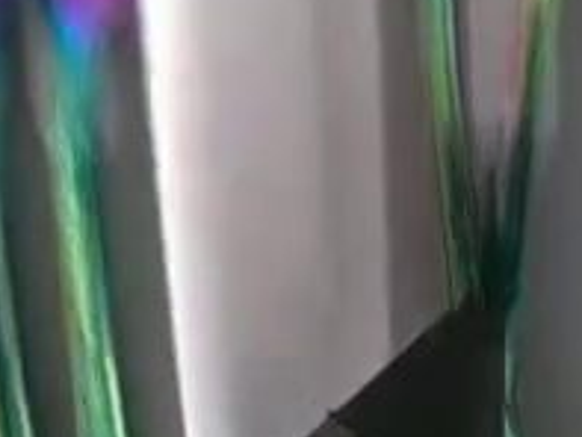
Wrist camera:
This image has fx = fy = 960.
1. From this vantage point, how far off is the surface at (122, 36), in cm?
around 11.7 cm
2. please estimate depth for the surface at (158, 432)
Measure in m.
around 0.126 m
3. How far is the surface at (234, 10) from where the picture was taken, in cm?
around 10.8 cm
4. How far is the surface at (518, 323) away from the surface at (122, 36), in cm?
around 5.6 cm
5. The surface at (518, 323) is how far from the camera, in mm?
around 110 mm
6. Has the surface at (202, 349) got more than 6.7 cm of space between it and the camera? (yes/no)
yes
